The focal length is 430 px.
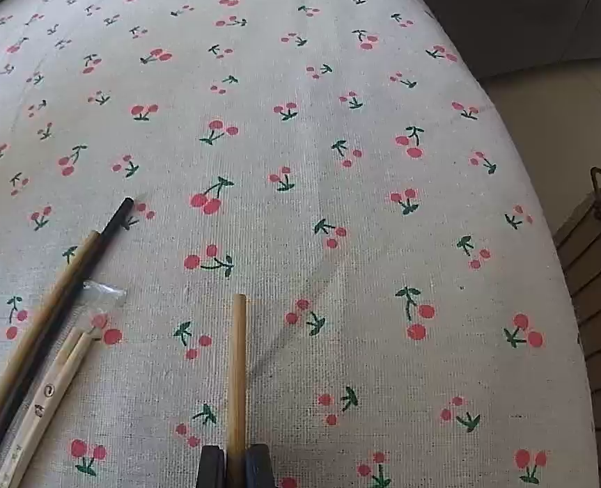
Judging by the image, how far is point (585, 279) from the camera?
0.310 m

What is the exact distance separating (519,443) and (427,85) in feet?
0.529

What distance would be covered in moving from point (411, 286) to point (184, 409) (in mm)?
87

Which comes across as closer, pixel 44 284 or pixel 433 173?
pixel 44 284

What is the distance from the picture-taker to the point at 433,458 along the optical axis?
11.7 centimetres

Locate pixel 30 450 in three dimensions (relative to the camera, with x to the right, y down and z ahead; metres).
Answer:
(-0.093, 0.067, 0.113)

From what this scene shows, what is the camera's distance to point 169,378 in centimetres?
13.0

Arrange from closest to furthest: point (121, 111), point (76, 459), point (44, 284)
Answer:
point (76, 459), point (44, 284), point (121, 111)

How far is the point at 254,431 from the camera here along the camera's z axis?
0.122 metres

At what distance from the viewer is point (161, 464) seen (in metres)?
0.116

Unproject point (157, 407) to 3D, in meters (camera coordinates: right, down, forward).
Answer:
(-0.046, 0.052, 0.125)

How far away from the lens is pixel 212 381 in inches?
5.12

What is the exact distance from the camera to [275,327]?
13.9cm

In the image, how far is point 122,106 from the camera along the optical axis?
19.3 cm

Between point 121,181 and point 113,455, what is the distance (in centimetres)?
11.1

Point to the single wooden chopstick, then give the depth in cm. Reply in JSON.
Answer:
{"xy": [235, 374], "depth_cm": 12.9}

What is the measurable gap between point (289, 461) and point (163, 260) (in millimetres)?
84

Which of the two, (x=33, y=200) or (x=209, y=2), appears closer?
(x=33, y=200)
